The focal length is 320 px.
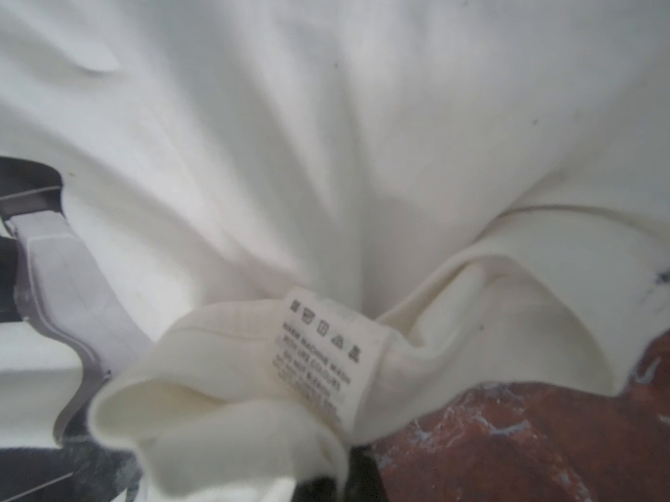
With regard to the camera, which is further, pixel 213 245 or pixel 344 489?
pixel 213 245

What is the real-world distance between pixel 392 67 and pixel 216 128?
0.051m

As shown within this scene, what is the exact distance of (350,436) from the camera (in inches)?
3.56

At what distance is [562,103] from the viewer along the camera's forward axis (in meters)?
0.085

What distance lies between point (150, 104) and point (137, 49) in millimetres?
13

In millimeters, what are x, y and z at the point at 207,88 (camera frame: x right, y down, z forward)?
(-36, -43, 91)

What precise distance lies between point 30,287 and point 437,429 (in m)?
0.151

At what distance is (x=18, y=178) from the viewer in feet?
0.348

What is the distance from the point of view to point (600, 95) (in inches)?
3.31

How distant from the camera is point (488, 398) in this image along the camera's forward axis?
0.109 metres

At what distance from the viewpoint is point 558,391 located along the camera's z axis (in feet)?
0.347

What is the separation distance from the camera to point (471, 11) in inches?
3.23

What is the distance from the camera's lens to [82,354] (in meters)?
0.118

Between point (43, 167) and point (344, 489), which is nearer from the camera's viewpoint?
point (344, 489)

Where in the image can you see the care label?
[319,350]

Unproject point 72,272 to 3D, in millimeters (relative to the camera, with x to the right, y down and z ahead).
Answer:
(-91, 7, 111)

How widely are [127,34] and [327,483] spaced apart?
119 mm
